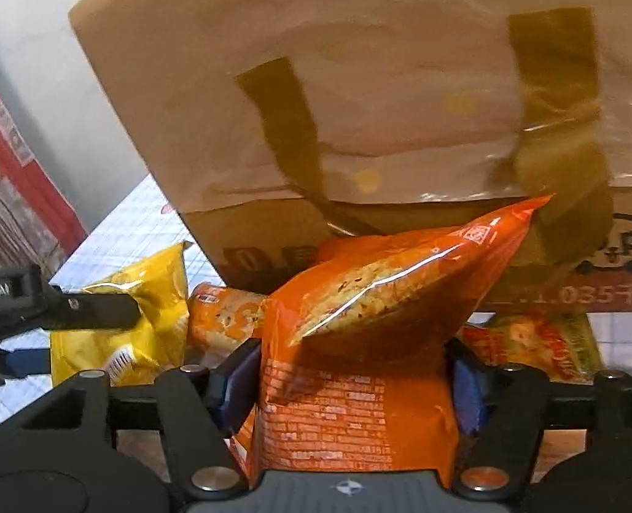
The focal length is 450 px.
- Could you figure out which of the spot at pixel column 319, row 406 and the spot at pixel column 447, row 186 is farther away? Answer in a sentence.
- The more distant is the spot at pixel column 447, row 186.
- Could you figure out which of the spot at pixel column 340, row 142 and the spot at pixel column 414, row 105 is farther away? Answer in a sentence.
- The more distant is the spot at pixel column 340, row 142.
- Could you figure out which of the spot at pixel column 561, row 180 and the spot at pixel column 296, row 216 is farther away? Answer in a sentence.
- The more distant is the spot at pixel column 296, row 216.
